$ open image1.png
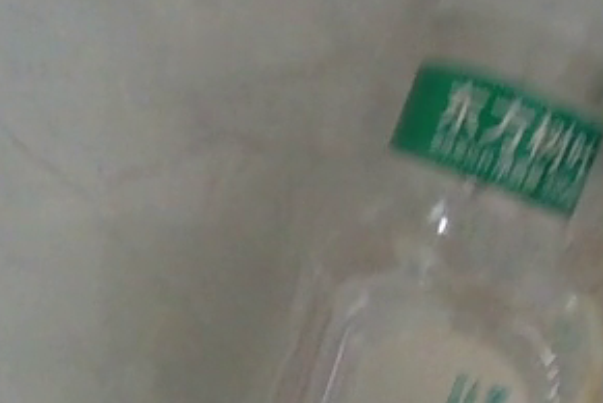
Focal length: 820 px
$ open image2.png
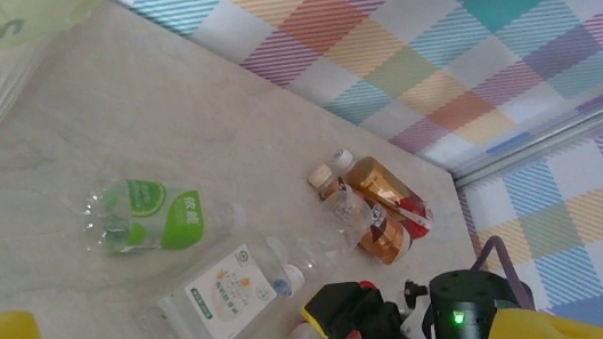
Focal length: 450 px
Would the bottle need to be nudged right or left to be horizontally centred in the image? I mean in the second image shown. right
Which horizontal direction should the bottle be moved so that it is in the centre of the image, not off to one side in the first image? left
